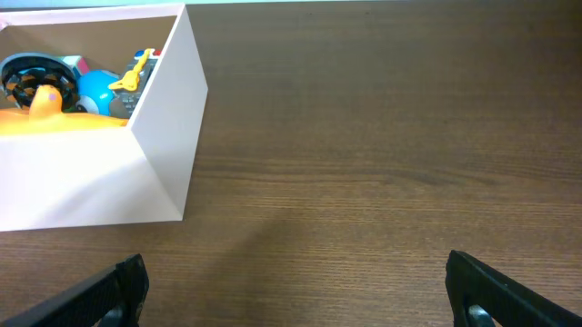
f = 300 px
Still short of the yellow toy at (43, 119) after the jaws advance 4 in straight ahead? -> Yes
Is the yellow toy at (43, 119) to the gripper's left or to its right? -> Left
